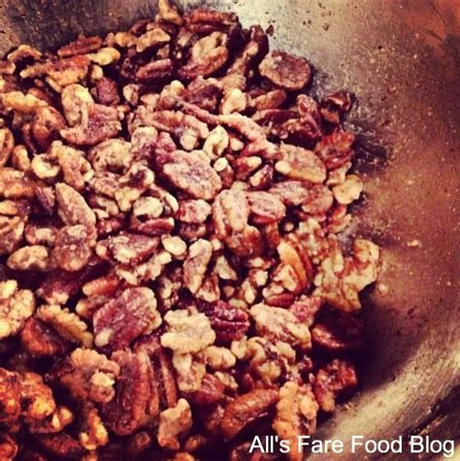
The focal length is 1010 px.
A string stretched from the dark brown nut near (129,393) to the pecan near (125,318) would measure 2.9 cm.
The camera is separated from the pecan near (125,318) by 35.6 cm.
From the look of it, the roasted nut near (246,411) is 34.3 cm from the camera.
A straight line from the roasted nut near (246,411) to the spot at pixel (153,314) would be 4.8 cm long.
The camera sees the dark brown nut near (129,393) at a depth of 34.0 cm.
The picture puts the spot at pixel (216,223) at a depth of 37.5 cm.
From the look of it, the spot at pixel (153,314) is 35.9 cm from the camera.
